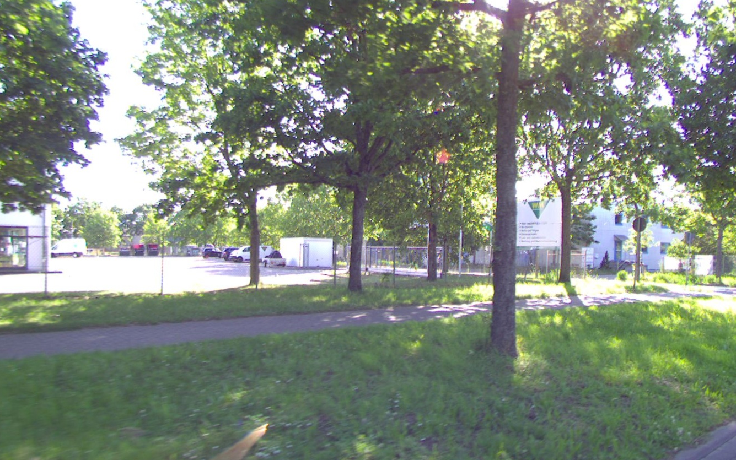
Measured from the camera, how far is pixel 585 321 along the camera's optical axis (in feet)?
37.7

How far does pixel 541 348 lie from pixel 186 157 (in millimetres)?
13568

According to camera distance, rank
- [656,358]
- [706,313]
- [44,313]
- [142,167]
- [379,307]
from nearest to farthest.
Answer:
[656,358], [44,313], [379,307], [706,313], [142,167]

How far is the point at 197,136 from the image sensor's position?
14812mm

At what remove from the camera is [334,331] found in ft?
26.9

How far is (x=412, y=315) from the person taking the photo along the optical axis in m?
11.5

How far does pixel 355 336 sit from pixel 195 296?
659 centimetres

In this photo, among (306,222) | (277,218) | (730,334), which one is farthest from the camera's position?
(277,218)

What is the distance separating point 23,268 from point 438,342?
25868 mm

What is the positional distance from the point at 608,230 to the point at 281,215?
3333 centimetres

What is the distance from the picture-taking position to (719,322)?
484 inches

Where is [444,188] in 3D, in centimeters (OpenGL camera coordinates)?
(374, 197, -2764)

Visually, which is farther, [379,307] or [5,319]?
[379,307]

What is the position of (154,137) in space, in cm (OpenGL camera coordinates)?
(-763, 318, -1931)

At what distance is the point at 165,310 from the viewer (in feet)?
33.8

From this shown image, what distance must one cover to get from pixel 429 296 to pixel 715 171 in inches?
302

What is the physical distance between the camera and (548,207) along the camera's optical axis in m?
31.3

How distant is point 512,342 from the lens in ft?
23.3

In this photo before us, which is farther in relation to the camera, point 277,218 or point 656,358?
point 277,218

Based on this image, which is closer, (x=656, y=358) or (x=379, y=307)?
(x=656, y=358)

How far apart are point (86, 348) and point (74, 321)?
214 cm

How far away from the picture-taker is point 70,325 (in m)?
8.35

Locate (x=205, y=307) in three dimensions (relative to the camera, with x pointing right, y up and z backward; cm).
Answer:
(-327, -150, -1081)
